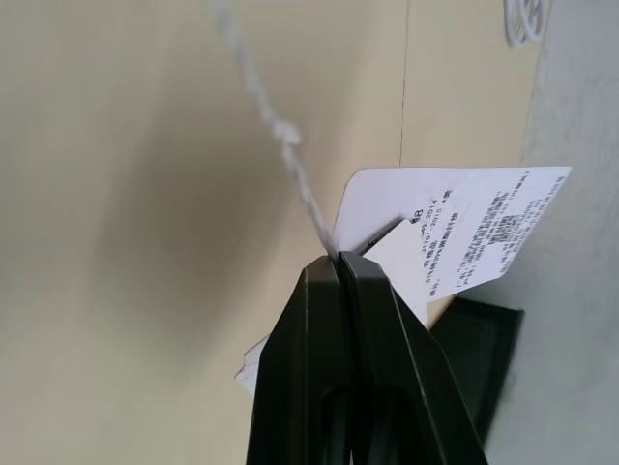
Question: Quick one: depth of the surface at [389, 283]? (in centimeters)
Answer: 7.5 centimeters

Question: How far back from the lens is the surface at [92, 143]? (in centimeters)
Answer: 12.3 centimeters

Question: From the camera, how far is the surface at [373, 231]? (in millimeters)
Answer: 122 millimeters

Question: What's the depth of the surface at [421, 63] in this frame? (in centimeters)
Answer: 27.4 centimeters

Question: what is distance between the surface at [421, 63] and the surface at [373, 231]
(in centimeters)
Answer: 20.4 centimeters

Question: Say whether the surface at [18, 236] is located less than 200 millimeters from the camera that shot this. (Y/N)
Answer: Y

